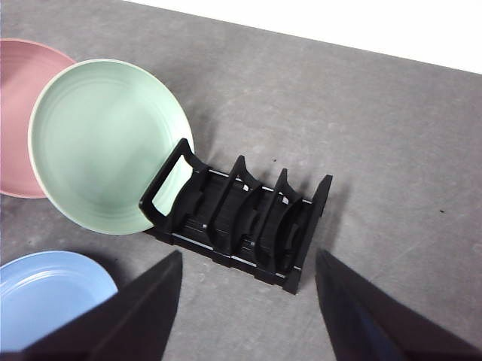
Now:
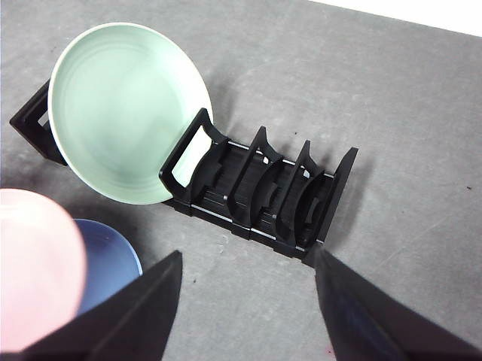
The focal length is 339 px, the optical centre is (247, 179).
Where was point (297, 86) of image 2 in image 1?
[275, 115]
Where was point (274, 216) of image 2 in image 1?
[253, 243]
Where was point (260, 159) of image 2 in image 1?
[241, 186]
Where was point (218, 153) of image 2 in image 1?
[199, 181]
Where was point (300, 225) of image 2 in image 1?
[280, 251]
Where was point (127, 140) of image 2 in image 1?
[108, 170]
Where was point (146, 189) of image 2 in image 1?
[126, 219]
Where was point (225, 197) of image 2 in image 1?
[204, 225]
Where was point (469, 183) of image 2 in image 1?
[442, 206]
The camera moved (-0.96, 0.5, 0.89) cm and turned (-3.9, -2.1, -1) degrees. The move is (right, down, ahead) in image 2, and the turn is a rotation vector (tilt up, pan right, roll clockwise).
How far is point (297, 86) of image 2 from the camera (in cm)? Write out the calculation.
Same point in image 1: (275, 115)
Lens distortion: small
Without the rotation = (275, 115) rotated by (3.9, 2.1, 1) degrees = (289, 91)
Disparity in x = 289 - 297 = -8 px, too small to triangulate
Depth by eye ≈ 52.2 cm
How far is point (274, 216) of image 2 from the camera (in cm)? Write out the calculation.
Same point in image 1: (253, 243)
Lens distortion: small
Without the rotation = (253, 243) rotated by (3.9, 2.1, 1) degrees = (264, 220)
Disparity in x = 264 - 274 = -10 px
Pixels from centre = 264 - 247 = 17 px
Depth = (focal length · move right - pixels from centre · move ahead) / disparity = (339 · (-0.96) - 17 · 0.89) / (-10) = (-325.44 - 15.13) / (-10) = -340.57 / (-10) = 34.1 cm
